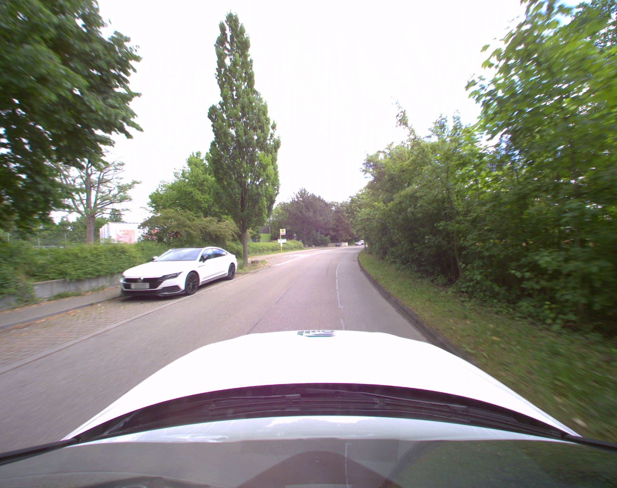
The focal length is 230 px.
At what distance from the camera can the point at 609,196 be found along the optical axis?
312cm

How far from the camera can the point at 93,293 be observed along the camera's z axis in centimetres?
699

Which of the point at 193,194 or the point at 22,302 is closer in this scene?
the point at 22,302

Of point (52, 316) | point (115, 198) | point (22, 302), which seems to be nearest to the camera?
point (52, 316)

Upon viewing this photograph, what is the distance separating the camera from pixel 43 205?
21.5ft

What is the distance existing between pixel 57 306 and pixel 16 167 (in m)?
4.26

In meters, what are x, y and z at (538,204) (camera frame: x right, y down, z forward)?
(3.45, -0.58, 3.54)

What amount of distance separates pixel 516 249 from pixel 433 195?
2817 millimetres

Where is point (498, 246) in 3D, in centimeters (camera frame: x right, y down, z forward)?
(387, 9, 481)

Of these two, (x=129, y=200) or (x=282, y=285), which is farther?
(x=129, y=200)

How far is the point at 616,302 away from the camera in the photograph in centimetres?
299

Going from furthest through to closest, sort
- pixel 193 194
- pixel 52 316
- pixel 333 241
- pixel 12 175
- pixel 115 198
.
pixel 333 241, pixel 115 198, pixel 193 194, pixel 12 175, pixel 52 316

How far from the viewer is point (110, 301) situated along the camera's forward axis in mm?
6180

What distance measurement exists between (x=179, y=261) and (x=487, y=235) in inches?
326

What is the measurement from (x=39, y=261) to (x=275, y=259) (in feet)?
51.7

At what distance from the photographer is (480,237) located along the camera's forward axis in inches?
204

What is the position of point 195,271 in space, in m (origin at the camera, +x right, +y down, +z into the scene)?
(-3.60, 0.89, 7.09)

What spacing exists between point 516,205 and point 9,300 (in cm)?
1099

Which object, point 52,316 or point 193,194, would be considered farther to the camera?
point 193,194

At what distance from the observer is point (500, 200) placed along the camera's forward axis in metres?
4.19

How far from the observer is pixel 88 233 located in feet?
105

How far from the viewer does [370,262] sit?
13.6m

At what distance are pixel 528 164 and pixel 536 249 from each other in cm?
145
